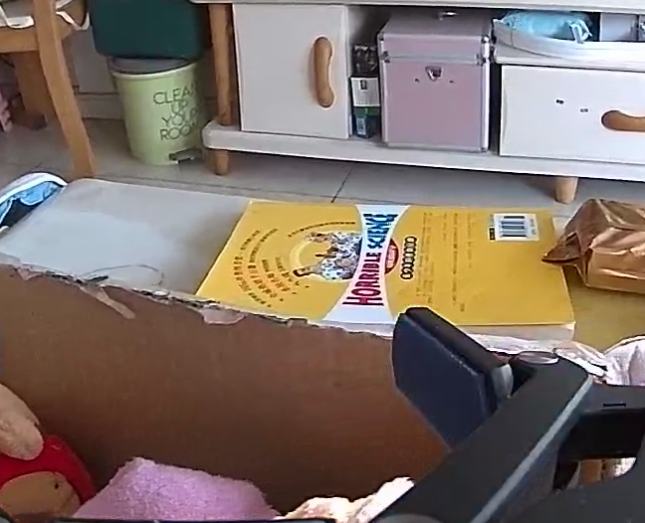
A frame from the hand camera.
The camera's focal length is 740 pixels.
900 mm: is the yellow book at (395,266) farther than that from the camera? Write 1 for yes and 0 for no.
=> 0
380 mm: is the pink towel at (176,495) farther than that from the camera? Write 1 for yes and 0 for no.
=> 0
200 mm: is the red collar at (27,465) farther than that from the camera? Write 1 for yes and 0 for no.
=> 1
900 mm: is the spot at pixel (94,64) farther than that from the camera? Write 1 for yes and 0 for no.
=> 1
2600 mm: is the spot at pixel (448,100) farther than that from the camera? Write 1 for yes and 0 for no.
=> 0
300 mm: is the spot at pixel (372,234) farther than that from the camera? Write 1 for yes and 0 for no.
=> 1
